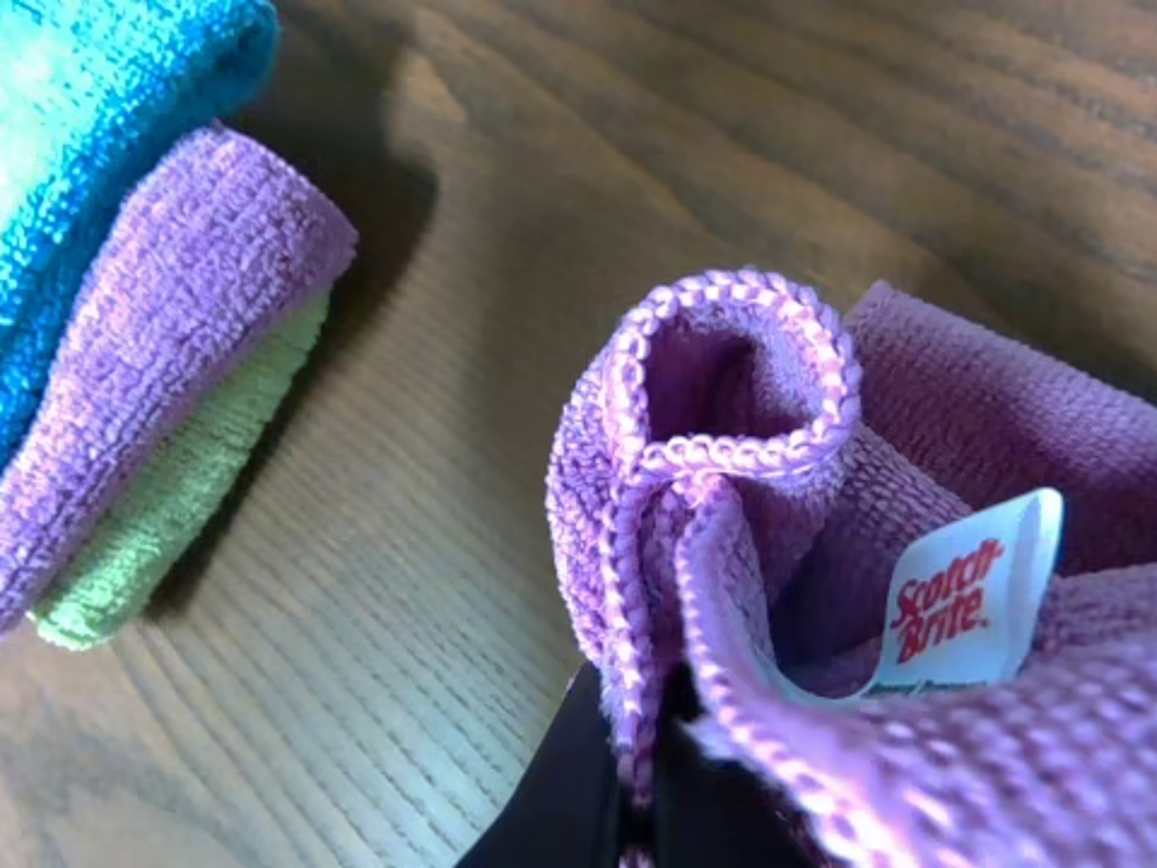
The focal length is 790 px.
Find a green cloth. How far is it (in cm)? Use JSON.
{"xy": [95, 599], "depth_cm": 19.1}
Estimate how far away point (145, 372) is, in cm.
16.9
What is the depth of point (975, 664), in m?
0.079
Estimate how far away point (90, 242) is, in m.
0.170
